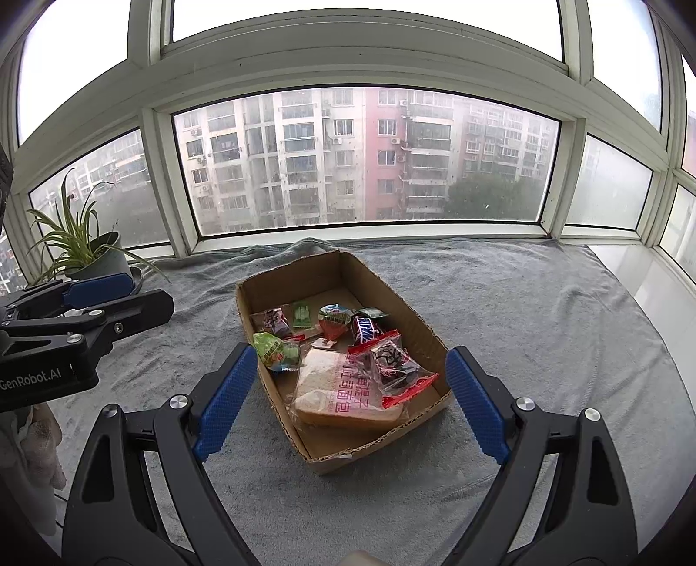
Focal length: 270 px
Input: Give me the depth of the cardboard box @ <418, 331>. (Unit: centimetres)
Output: Approximately 28.3 cm
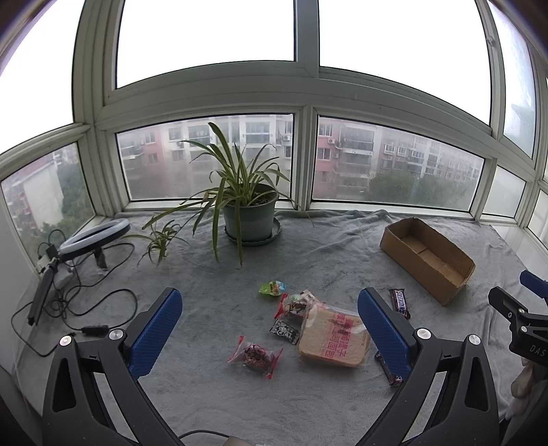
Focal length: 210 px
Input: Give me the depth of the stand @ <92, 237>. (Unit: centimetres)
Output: Approximately 37.2 cm
